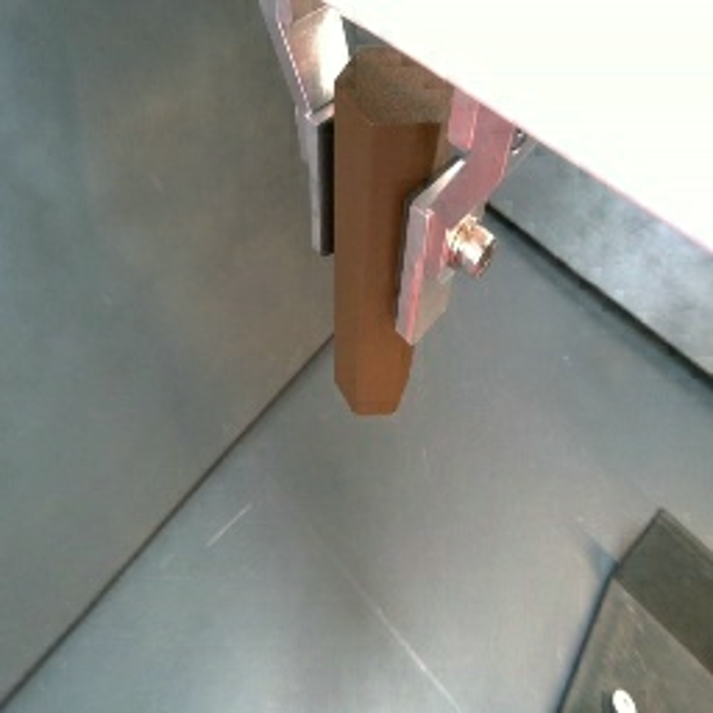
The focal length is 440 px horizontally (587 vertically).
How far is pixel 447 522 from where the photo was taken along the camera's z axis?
10.47 inches

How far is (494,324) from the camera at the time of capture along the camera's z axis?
0.330 m

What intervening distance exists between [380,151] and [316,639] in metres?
0.199

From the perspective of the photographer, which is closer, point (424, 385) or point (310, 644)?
point (310, 644)

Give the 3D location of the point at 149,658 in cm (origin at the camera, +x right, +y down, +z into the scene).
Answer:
(-10.5, 11.8, 22.8)

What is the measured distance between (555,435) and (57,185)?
0.311 metres

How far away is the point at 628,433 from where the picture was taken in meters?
0.298

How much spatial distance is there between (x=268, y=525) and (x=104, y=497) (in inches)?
3.53

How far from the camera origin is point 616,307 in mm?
343

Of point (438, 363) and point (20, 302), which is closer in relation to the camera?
point (20, 302)

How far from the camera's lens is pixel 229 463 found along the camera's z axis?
0.274 metres

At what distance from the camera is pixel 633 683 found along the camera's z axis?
0.752ft

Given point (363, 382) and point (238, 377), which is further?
point (238, 377)

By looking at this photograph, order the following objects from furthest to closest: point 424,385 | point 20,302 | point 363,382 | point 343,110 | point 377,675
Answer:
point 424,385
point 377,675
point 20,302
point 363,382
point 343,110

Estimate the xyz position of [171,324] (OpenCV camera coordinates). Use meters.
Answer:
(-0.099, -0.015, 0.244)

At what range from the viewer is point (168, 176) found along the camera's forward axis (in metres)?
0.238

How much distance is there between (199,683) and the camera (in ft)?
0.737

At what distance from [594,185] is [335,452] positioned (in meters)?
0.255

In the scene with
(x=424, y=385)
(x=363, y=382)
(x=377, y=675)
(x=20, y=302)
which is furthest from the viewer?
(x=424, y=385)

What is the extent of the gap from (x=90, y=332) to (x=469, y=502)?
227 millimetres

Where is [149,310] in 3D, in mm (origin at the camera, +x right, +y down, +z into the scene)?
(-109, -20, 237)

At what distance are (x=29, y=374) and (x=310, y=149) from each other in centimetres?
16.8

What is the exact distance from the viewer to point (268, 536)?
0.257 meters
